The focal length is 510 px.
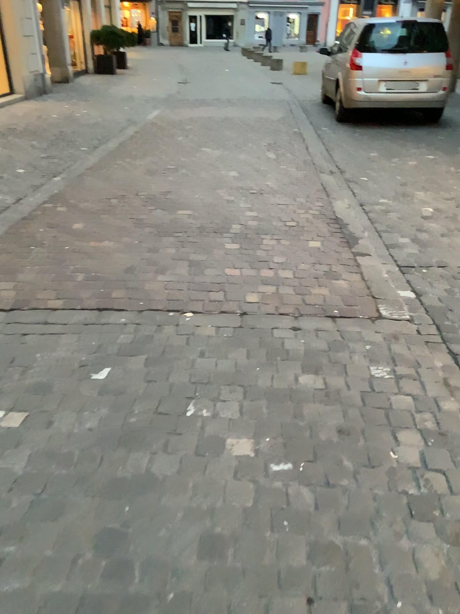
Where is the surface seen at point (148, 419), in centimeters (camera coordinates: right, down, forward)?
(-31, 45, 194)

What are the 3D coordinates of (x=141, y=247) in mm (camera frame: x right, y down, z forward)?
(-622, -377, 3609)

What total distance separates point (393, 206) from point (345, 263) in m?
1.54

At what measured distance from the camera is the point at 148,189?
4973mm

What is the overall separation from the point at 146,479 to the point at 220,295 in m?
1.42

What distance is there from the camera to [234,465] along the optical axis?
68.2 inches

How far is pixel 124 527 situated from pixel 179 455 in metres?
0.33

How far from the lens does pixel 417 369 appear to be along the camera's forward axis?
2.29 m

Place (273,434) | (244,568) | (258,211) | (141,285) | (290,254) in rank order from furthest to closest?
(258,211)
(290,254)
(141,285)
(273,434)
(244,568)

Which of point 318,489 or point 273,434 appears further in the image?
point 273,434

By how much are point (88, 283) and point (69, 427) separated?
1.32m

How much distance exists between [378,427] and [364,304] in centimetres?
105

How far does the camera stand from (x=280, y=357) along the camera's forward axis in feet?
7.72

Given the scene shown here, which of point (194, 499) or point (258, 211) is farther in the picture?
point (258, 211)

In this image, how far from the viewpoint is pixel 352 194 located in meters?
4.91

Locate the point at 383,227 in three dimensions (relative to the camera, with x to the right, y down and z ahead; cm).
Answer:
(124, -58, 407)

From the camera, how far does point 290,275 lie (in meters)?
3.19

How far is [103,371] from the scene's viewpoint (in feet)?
7.29

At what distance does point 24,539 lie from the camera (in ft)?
4.81

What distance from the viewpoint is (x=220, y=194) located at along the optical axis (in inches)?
189

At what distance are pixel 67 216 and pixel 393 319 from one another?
115 inches

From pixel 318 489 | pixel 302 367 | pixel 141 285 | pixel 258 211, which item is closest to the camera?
pixel 318 489

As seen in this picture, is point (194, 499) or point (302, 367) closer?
point (194, 499)
